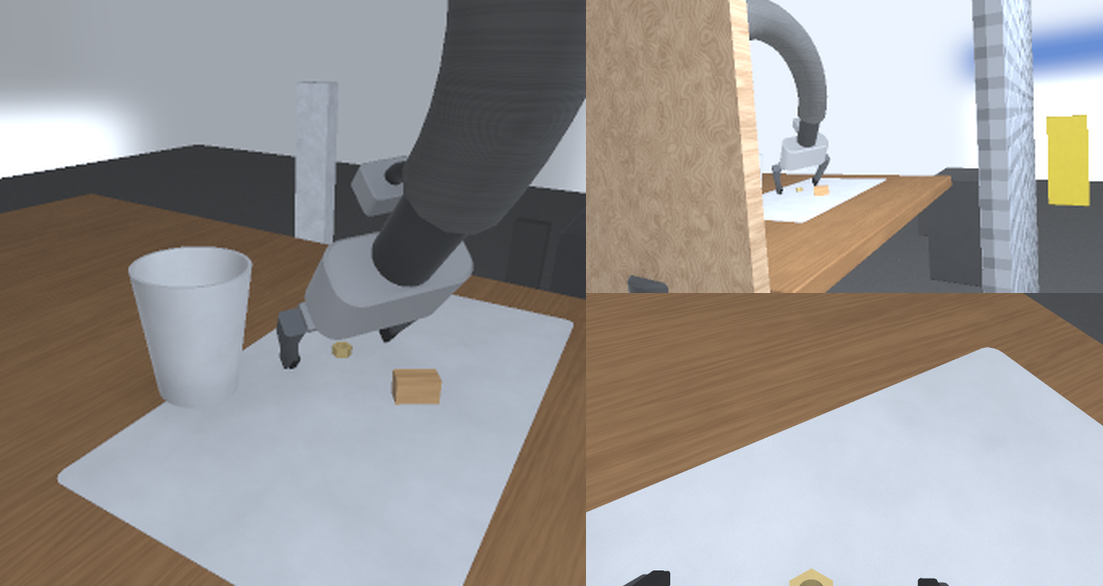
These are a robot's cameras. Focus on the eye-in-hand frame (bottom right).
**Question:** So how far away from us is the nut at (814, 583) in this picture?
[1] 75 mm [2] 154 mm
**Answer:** 2

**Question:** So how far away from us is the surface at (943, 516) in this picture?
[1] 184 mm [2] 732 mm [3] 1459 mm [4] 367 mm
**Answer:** 1

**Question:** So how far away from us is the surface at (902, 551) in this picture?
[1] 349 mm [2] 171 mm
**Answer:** 2

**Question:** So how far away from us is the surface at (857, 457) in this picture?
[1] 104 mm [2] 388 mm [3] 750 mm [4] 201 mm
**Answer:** 4

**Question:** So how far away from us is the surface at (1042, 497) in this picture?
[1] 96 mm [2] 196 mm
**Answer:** 2

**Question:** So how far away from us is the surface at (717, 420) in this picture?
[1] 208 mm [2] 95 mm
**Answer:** 1

